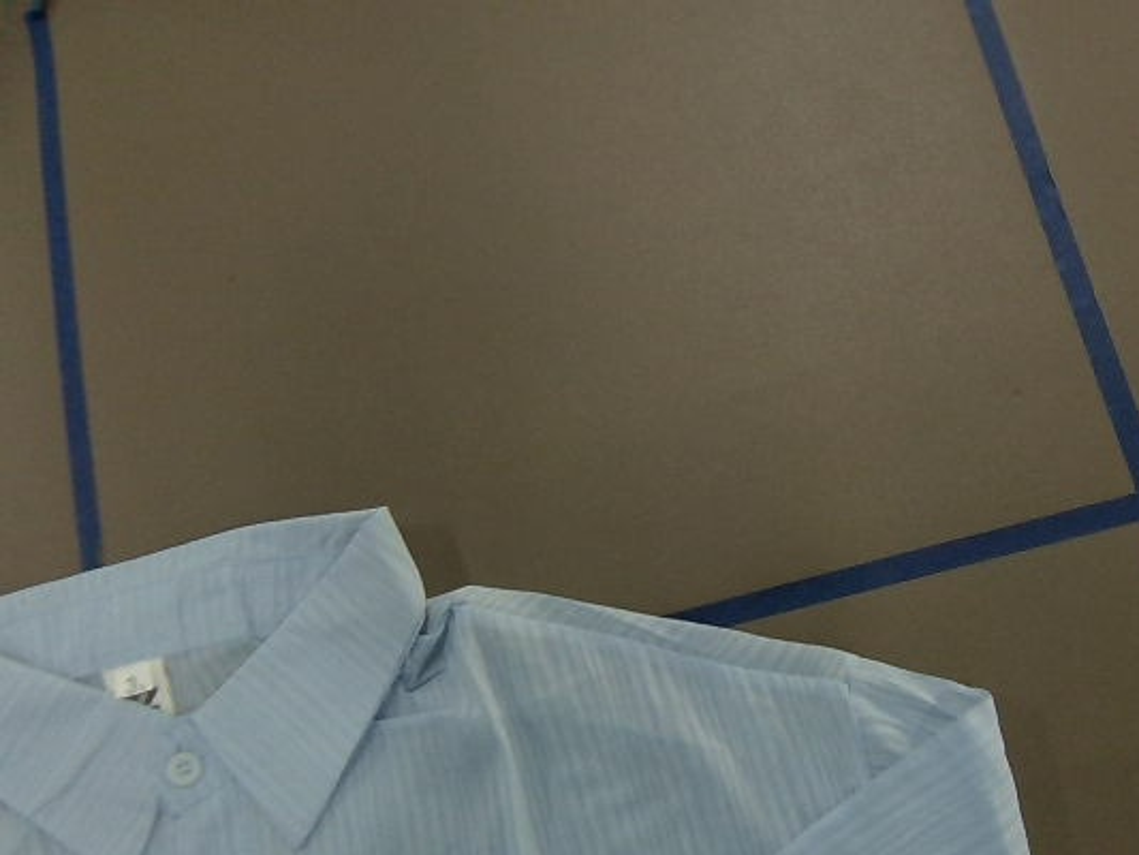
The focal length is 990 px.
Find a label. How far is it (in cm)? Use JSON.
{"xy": [139, 682], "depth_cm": 37.2}
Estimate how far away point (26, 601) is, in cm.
38.5
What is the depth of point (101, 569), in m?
0.39
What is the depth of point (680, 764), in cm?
34.6
